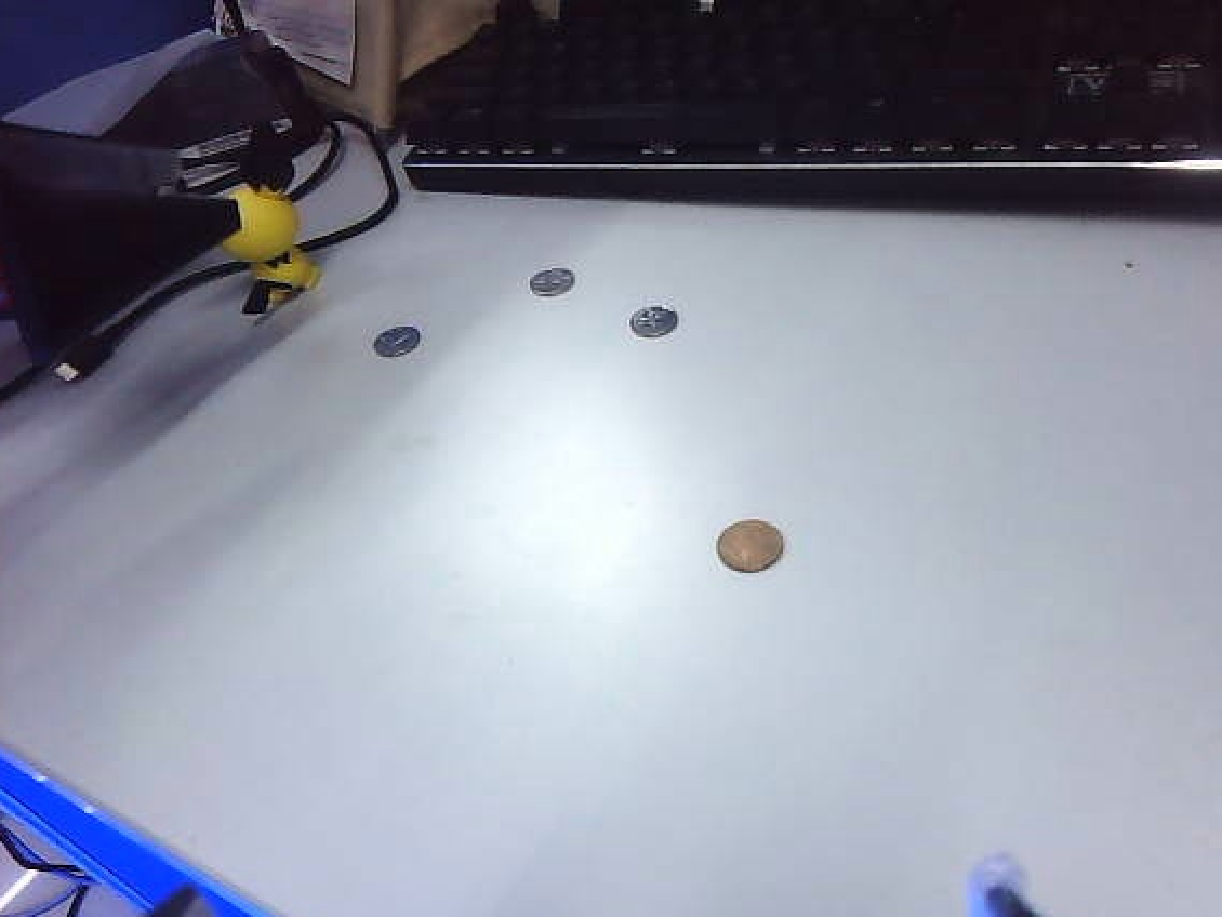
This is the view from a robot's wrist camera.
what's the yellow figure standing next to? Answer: a black cable and a dark object
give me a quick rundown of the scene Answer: A pale desktop has three silver coins and one copper-coloured coin spread across it. A black keyboard sits along the back, with a small yellow figure, a black cable and some dark items at the left. A bright patch of light falls near the middle of the desk.
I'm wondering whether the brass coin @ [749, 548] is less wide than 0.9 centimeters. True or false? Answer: false
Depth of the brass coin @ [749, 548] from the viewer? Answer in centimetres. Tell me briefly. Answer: Relative to the camera, the brass coin @ [749, 548] sits at a depth of 29.7 centimeters.
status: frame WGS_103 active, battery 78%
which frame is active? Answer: The active frame is WGS_103.
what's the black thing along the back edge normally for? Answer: It's a keyboard, used for typing into a computer.
